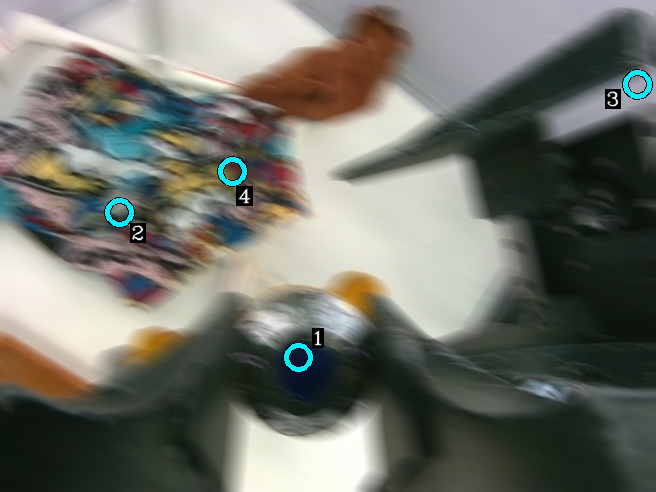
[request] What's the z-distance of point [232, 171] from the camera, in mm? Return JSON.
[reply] {"estimate_mm": 528}
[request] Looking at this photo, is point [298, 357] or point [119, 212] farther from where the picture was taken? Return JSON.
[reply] {"estimate": "point [119, 212]"}
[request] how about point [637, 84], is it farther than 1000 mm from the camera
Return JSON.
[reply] {"estimate": false}
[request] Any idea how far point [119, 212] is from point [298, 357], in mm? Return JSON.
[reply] {"estimate_mm": 468}
